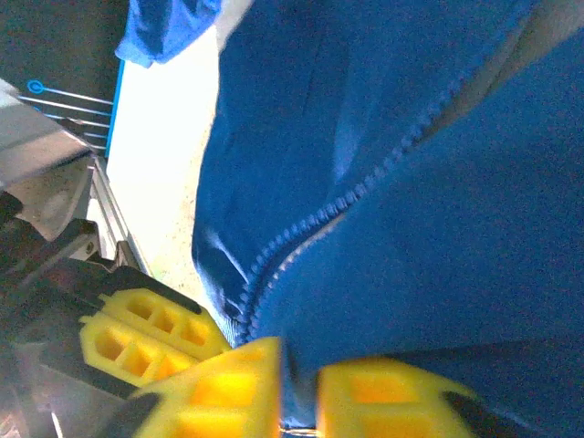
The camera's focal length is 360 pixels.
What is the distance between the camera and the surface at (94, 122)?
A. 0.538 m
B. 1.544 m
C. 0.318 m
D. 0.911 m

A

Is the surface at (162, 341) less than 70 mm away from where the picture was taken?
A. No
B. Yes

A

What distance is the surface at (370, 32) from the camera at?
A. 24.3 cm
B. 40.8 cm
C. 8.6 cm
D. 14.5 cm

D

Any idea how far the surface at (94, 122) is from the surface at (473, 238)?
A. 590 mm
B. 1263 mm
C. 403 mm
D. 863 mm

A

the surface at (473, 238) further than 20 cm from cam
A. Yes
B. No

B

